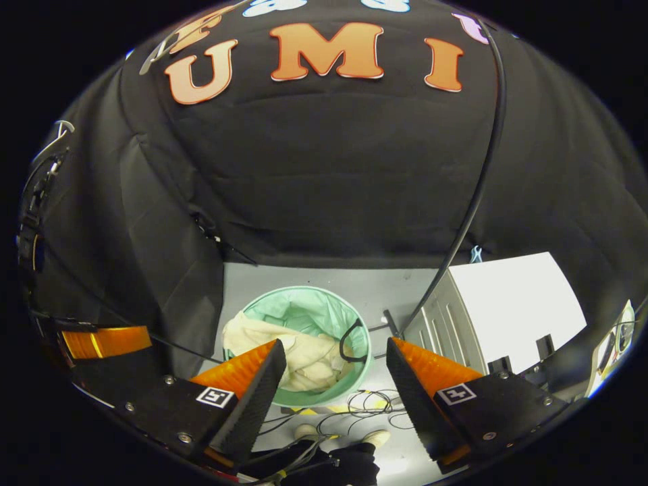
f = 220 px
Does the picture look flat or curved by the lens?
Curved, like a fisheye view
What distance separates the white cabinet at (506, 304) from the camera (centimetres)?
44
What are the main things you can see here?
A green bin with cream cloth inside, a white cabinet, black fabric with colourful letters, cables, and the gripper's black and orange fingers.
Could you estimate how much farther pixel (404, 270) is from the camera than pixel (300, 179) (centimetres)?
47
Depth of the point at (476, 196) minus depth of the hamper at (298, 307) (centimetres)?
-47
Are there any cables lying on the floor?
Yes, several thin ones
